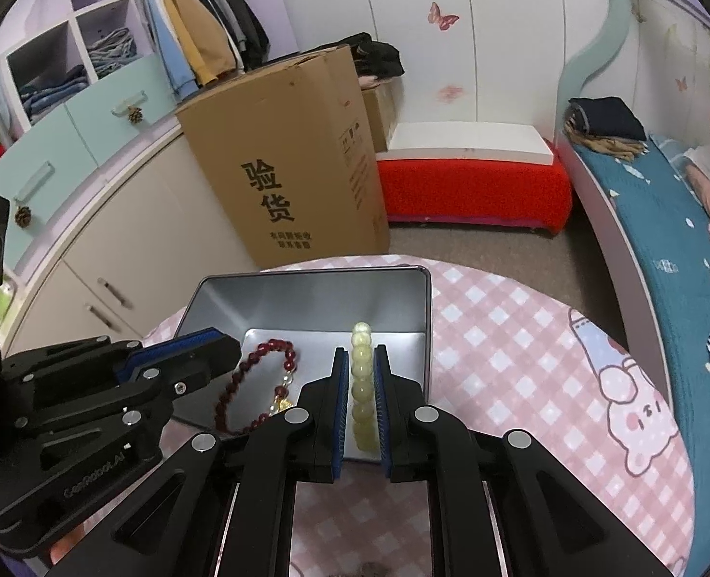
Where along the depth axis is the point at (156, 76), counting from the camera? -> 0.601m
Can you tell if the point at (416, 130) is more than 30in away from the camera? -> yes
